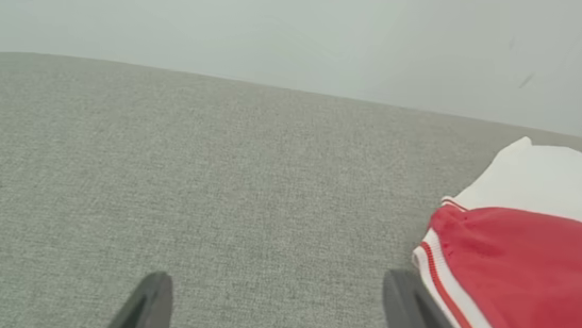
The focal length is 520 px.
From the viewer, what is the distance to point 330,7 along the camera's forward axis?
611mm

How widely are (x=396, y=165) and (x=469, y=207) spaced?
2.43 inches

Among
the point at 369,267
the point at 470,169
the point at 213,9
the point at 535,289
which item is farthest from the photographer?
the point at 213,9

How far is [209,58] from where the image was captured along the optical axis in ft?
2.089

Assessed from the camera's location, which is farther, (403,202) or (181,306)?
(403,202)

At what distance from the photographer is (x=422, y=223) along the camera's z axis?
28.0 cm

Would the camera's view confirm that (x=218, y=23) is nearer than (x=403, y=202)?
No

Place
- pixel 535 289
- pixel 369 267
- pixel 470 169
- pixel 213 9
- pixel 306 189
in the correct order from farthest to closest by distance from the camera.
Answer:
pixel 213 9 > pixel 470 169 > pixel 306 189 > pixel 369 267 > pixel 535 289

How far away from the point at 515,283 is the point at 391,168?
0.134 metres

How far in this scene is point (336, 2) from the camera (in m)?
0.608

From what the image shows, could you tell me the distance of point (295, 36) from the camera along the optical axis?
62.4 centimetres

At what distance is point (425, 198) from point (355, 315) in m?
0.110

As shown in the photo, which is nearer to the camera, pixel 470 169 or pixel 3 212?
pixel 3 212

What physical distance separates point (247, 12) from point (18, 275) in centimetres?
46.2

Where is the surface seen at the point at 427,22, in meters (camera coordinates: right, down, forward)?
(0.150, -0.151, 0.613)

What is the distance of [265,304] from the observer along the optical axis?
21.4 centimetres

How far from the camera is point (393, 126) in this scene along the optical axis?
40.4 cm

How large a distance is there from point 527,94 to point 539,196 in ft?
1.226

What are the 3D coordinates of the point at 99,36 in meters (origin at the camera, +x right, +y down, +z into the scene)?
(-0.222, -0.146, 0.632)

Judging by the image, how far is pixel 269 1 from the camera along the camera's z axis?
2.004 ft

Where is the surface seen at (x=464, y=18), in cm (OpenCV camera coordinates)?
(18.9, -15.5, 60.9)

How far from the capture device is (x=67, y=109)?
35.9 centimetres

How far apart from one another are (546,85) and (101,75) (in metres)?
0.491
